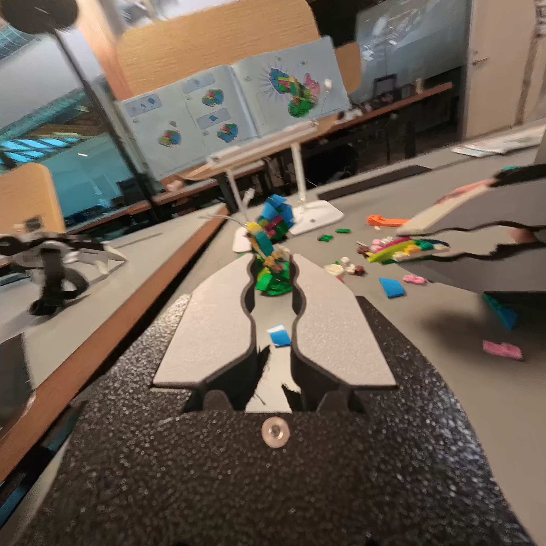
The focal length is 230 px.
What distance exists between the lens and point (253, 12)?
38.5cm

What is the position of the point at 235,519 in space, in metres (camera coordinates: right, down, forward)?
(-0.006, 0.042, 0.039)

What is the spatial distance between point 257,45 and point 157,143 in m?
0.242

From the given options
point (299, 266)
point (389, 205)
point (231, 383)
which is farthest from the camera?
point (389, 205)

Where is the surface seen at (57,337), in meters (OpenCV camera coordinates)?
(-0.250, 0.075, 0.266)

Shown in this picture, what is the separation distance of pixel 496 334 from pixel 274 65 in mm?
493

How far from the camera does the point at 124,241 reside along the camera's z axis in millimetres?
725

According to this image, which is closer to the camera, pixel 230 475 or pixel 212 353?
pixel 230 475

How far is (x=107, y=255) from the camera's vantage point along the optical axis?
17.15 inches

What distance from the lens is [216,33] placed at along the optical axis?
14.87 inches

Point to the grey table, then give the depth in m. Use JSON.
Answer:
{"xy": [148, 295], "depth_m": 0.331}

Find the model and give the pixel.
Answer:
(273, 251)

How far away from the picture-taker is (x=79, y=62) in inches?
116.61

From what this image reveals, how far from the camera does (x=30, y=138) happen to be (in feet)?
12.452

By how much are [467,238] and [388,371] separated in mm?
282

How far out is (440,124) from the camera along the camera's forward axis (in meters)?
3.375

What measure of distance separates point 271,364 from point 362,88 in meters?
4.253

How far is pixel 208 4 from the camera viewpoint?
9.234 feet

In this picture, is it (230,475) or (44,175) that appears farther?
(44,175)
